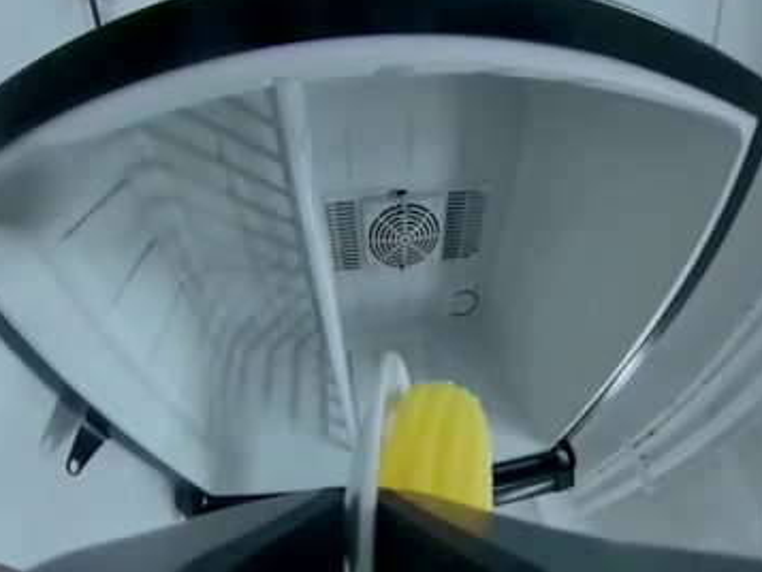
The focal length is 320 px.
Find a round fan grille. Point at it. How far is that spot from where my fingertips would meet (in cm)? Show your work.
Where the fingertips would meet: at (383, 481), depth ≈ 11.0 cm
Round fan grille: at (402, 235), depth ≈ 34.3 cm
Forward = object depth − fingertip depth = 34.3 − 11.0 = 23.3 cm
Right of the fingertips ≈ 3.7 cm
Down from the fingertips ≈ -16.1 cm
Total distance = √(forward² + right² + down²) = √(23.3² + 3.7² + (-16.1)²) = 28.6 cm
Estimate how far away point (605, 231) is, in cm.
21.5
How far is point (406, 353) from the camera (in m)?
0.450
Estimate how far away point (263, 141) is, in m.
0.261
